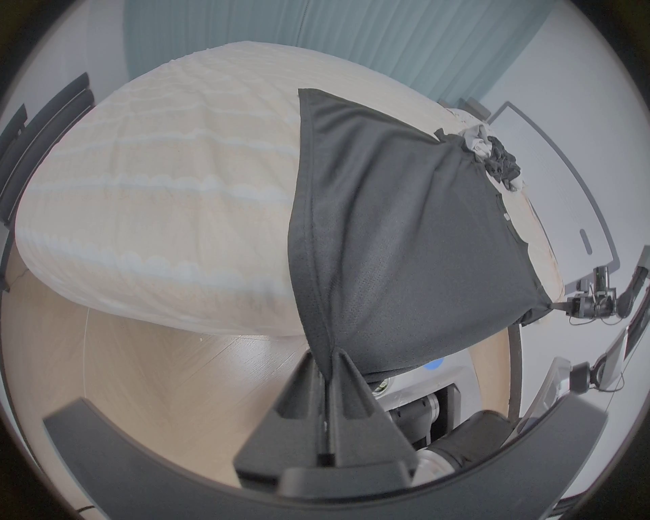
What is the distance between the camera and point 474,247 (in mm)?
220

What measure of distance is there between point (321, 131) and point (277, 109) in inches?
3.29

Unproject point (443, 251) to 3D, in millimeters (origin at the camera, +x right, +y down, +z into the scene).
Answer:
(147, -11, 192)

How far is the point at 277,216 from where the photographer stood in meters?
0.139

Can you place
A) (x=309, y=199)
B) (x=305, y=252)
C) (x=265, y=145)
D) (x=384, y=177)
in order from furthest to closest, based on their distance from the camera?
1. (x=384, y=177)
2. (x=265, y=145)
3. (x=309, y=199)
4. (x=305, y=252)

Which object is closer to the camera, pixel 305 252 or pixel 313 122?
pixel 305 252

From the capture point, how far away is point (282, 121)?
197mm

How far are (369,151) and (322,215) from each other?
13.7cm

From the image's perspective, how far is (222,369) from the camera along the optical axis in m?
0.415

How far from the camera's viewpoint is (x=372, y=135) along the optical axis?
0.234 meters

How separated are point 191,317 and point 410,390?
378mm

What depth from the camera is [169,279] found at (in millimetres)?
106

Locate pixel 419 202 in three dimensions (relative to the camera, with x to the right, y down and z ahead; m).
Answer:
(0.118, -0.071, 0.196)

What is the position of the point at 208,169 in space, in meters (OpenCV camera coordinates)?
(-0.108, -0.084, 0.135)

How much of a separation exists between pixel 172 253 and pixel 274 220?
0.273 feet

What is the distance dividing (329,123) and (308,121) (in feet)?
0.109

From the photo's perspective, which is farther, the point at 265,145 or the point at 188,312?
the point at 265,145

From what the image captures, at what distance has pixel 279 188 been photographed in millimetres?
150

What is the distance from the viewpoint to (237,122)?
174 mm

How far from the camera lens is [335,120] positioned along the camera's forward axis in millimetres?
227

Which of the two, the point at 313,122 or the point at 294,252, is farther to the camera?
the point at 313,122

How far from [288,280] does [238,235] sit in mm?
51

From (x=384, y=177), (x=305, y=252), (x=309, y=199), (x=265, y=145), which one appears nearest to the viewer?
(x=305, y=252)
